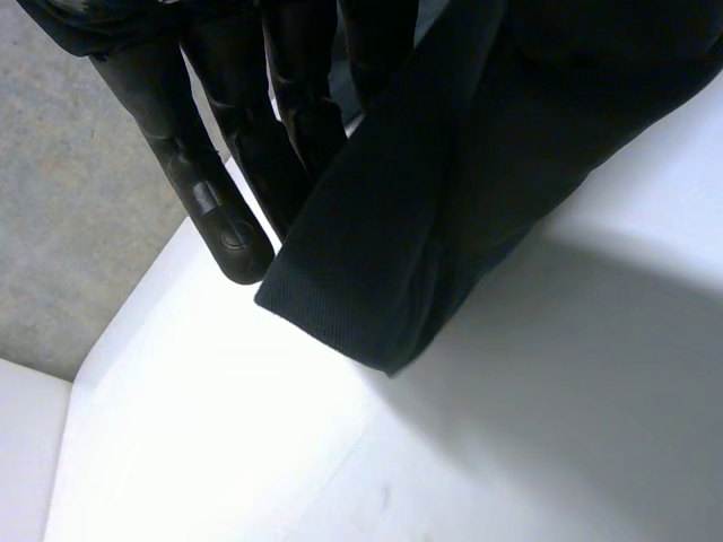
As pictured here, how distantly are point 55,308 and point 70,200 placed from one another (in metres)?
0.15

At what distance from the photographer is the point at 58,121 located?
0.54 metres

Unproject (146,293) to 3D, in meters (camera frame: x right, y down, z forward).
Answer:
(-0.289, 0.024, 0.590)

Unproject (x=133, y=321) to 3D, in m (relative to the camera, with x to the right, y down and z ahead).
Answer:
(-0.296, 0.060, 0.571)

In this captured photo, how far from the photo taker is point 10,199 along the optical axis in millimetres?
546

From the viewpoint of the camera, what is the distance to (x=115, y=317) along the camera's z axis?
0.63 meters

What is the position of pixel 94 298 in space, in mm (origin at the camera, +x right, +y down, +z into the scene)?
(-381, 34, 625)

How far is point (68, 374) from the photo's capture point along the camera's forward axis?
0.64 metres

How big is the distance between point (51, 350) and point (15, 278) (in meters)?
0.11

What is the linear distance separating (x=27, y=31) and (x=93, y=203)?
0.20 meters

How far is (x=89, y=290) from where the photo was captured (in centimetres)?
62.0

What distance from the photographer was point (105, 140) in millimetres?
570

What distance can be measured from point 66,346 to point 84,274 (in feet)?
0.36

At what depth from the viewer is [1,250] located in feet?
1.83

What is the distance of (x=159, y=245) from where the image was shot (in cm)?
63.9

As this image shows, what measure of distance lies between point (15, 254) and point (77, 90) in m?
0.23

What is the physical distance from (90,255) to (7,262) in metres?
0.09

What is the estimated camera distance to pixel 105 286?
2.056 ft
